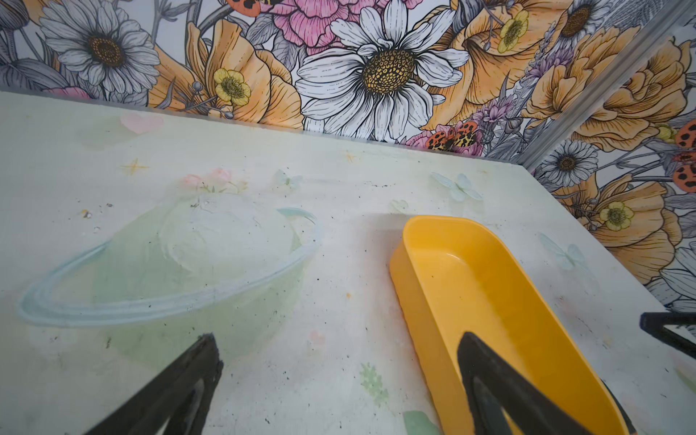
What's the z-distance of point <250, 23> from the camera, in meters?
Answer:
~0.37 meters
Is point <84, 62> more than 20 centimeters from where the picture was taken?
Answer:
yes
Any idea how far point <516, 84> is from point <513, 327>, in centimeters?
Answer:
~52 centimeters
